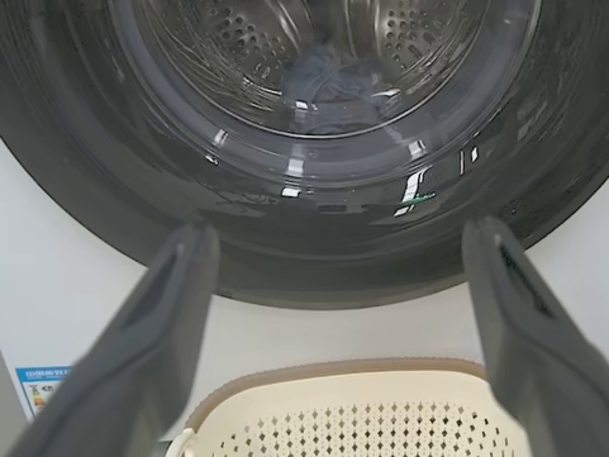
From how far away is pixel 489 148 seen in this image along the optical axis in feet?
1.395

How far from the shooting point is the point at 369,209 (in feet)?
1.475

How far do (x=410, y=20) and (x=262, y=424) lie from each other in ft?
1.174

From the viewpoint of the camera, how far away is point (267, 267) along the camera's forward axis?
0.459 meters

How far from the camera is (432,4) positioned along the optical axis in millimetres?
401

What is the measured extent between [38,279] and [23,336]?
0.065 metres

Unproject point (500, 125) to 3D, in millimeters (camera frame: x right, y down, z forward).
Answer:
(137, -70, 417)

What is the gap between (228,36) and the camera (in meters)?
0.422

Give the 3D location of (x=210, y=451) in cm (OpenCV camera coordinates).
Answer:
(-7.2, 17.3, 52.4)

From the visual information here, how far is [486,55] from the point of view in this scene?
1.350 ft

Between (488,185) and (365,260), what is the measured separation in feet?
0.341

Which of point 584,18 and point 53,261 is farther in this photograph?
point 53,261

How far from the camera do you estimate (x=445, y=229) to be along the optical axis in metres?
0.445

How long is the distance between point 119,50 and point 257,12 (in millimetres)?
95

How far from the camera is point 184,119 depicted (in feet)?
1.458

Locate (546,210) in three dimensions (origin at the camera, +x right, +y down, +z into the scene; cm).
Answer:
(17.3, -1.1, 43.3)

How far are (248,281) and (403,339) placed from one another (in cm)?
17.1

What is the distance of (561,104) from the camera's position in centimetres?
39.5

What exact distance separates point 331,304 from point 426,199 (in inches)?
4.29

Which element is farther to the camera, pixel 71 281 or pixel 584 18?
pixel 71 281
